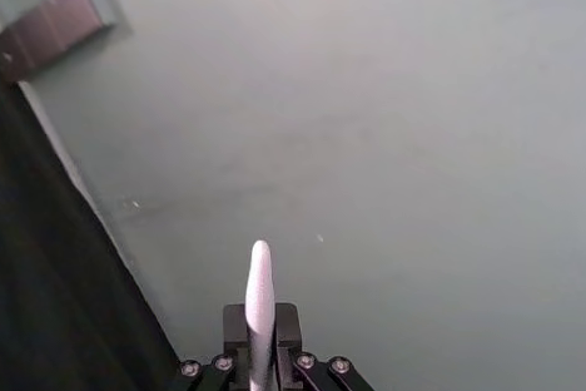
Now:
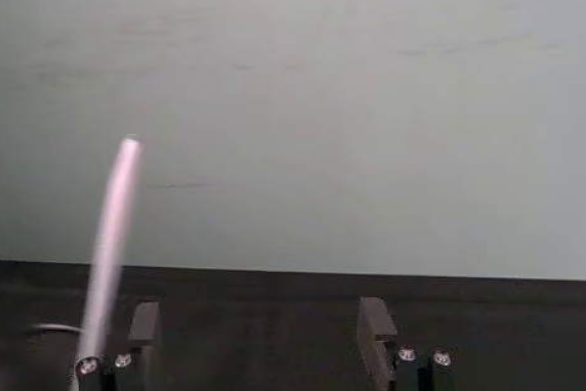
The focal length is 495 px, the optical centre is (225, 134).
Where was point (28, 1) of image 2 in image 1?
[196, 135]
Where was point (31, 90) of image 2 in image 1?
[218, 213]
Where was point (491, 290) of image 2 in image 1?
out of view
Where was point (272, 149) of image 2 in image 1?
[482, 231]
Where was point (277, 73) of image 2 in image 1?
[467, 150]
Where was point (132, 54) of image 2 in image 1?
[304, 162]
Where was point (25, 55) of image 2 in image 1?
[205, 183]
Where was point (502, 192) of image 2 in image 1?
out of view
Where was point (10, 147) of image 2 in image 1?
[210, 267]
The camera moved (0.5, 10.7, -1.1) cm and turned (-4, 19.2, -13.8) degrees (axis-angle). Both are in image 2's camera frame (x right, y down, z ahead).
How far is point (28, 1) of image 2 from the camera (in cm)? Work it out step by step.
Match in image 1: (196, 135)
Lens distortion: small
Without the rotation = (196, 135) rotated by (4, -19.2, 13.8) degrees = (26, 70)
Parallax in y = 70 - 1 = 69 px
Pixels from centre = 70 - 134 = -64 px
Depth = (focal length * move down - pixels from centre * move ahead) / parallax = (495 * 10.7 - (-64) * (-1.1)) / 69 = (5296.5 - 70.4) / 69 = 5226.1 / 69 = 75.7 cm
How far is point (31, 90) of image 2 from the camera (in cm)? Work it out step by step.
Match in image 1: (218, 213)
Lens distortion: small
Without the rotation = (218, 213) rotated by (4, -19.2, 13.8) degrees = (31, 157)
Parallax in y = 157 - 90 = 67 px
Pixels from centre = 157 - 134 = 23 px
Depth = (focal length * move down - pixels from centre * move ahead) / parallax = (495 * 10.7 - 23 * (-1.1)) / 67 = (5296.5 - (-25.3)) / 67 = 5321.8 / 67 = 79.4 cm
